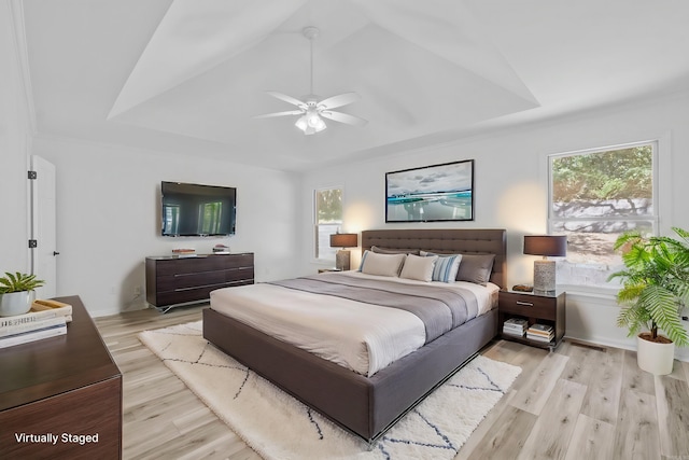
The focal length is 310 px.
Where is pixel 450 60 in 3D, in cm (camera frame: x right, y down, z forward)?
(110, -176, 327)

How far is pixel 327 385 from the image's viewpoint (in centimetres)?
202

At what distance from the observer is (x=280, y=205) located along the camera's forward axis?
22.1ft

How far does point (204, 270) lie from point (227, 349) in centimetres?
235

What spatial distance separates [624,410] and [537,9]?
287 cm

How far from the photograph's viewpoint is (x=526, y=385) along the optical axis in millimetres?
2588

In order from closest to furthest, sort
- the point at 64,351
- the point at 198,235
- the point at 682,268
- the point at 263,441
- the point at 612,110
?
the point at 64,351, the point at 263,441, the point at 682,268, the point at 612,110, the point at 198,235

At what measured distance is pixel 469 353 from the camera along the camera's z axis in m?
2.96

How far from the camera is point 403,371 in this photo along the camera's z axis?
2045mm

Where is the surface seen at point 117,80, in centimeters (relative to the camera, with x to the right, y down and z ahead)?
(-206, -136, 285)

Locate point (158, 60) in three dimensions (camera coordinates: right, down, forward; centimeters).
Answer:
(-161, -146, 272)

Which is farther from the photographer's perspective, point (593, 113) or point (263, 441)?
point (593, 113)

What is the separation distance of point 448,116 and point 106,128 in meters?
4.32

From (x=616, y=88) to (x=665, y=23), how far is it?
2.74 feet

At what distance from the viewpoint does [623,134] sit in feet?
10.9

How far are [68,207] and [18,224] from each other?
1945mm

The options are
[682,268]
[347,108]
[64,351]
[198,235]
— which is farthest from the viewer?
[198,235]

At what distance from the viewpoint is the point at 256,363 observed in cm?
265

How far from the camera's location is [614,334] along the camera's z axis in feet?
11.0

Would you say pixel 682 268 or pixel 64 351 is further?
pixel 682 268

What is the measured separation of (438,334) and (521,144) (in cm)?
286

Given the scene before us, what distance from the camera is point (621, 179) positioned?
3.41 metres

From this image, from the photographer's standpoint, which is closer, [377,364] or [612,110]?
[377,364]
